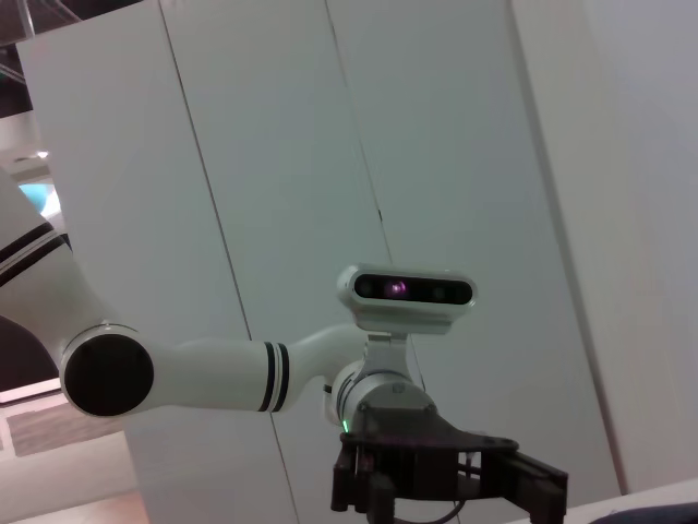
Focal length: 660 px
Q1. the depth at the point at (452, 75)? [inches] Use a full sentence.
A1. The distance between the lens and the point at (452, 75) is 63.0 inches.

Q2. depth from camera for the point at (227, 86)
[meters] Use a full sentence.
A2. From the viewpoint of this photo, the point at (227, 86) is 1.667 meters away.

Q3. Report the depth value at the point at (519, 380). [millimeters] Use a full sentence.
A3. In camera coordinates, the point at (519, 380) has a depth of 1625 millimeters.

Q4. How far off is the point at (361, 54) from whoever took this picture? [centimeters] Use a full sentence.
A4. From the lens, the point at (361, 54) is about 162.3 centimeters away.

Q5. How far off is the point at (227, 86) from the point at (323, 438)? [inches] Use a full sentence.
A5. Taking depth into account, the point at (323, 438) and the point at (227, 86) are 36.0 inches apart.

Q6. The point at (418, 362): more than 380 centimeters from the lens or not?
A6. no

